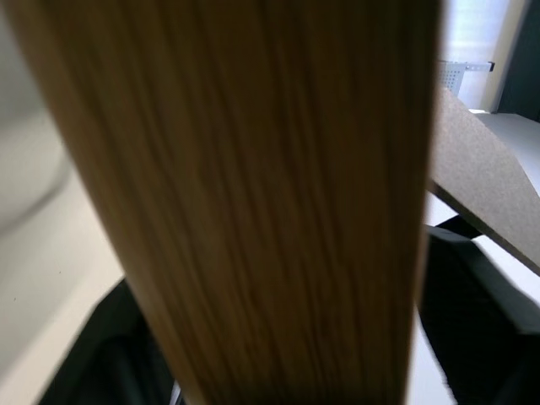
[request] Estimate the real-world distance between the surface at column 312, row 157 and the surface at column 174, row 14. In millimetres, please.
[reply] 26 millimetres.
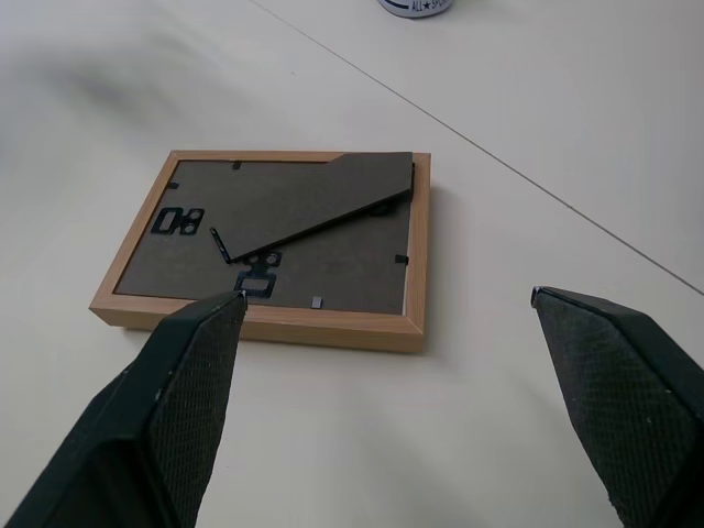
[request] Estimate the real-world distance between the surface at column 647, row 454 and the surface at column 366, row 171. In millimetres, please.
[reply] 202 millimetres.
